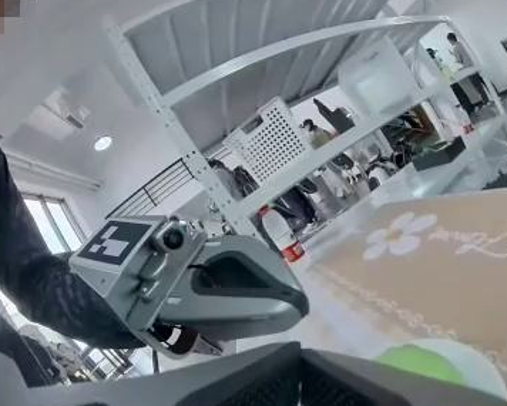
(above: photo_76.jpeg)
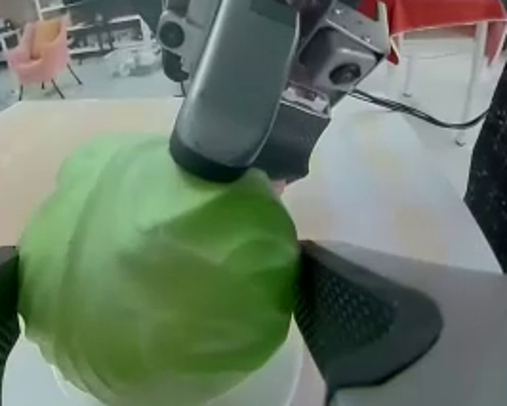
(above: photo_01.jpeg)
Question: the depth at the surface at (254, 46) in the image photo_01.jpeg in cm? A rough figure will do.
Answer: 9

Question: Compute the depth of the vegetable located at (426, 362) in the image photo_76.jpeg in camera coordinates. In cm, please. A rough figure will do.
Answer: 10

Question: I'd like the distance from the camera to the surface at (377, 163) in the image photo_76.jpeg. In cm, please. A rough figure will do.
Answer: 174

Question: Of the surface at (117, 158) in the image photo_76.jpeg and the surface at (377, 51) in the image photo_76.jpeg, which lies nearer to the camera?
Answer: surface at (377, 51) in the image photo_76.jpeg

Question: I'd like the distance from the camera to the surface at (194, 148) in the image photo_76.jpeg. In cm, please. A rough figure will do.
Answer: 66

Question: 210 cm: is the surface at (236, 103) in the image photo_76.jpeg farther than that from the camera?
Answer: no

